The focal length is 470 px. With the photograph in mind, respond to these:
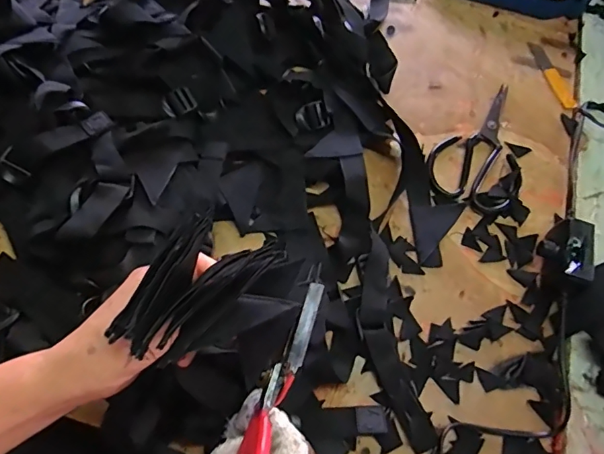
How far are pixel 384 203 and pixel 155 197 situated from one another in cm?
23.4

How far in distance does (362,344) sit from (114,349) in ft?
0.76

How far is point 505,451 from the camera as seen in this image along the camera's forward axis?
0.41m

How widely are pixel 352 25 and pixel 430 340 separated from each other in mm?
367

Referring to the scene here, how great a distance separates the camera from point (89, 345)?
11.59 inches

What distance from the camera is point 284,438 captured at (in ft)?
1.07

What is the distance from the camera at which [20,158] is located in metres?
0.45

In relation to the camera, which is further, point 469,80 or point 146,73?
point 469,80

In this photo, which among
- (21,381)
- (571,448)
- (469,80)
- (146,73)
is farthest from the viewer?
(469,80)

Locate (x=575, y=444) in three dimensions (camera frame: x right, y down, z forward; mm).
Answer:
(236, 188, 407)

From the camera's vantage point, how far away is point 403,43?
0.61 m

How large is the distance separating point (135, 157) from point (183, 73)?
11.6 centimetres

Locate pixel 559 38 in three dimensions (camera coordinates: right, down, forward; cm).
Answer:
(34.0, -24.8, 62.3)

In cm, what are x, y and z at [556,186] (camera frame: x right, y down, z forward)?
(28.7, -4.5, 53.1)

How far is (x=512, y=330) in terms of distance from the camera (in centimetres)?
46.2

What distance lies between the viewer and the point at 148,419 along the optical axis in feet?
1.14

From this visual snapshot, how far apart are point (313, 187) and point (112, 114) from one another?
0.733 feet

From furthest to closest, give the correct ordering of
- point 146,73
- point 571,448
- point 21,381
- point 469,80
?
1. point 469,80
2. point 146,73
3. point 571,448
4. point 21,381

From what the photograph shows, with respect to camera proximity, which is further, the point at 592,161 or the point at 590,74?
the point at 590,74

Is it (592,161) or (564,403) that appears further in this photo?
(592,161)

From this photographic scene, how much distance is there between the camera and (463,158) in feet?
1.76

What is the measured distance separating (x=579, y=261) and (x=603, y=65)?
31.0cm

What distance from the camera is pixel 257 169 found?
514 mm
